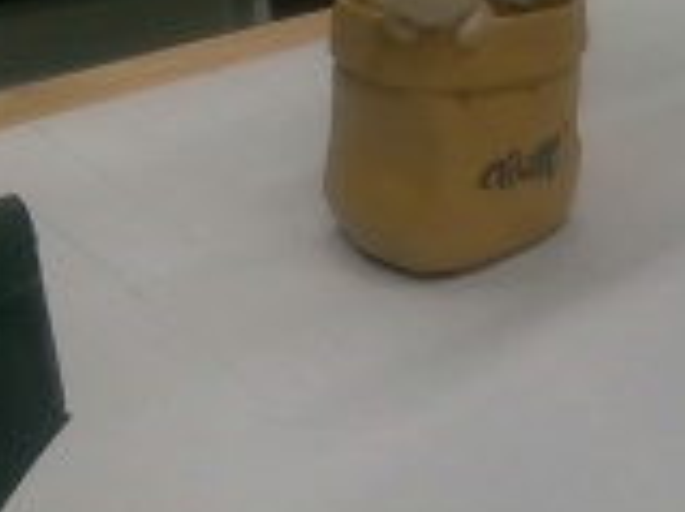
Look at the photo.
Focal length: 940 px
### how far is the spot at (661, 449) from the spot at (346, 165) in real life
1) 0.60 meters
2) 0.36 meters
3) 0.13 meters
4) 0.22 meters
3)

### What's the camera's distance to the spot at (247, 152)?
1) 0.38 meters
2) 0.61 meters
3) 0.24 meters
1)

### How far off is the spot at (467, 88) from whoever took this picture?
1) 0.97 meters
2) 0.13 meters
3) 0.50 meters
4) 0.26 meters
4)

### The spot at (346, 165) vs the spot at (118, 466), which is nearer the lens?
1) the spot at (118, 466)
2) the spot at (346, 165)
1)

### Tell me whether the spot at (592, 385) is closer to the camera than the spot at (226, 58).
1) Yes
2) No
1)

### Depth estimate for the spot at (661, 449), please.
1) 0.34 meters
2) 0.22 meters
2)

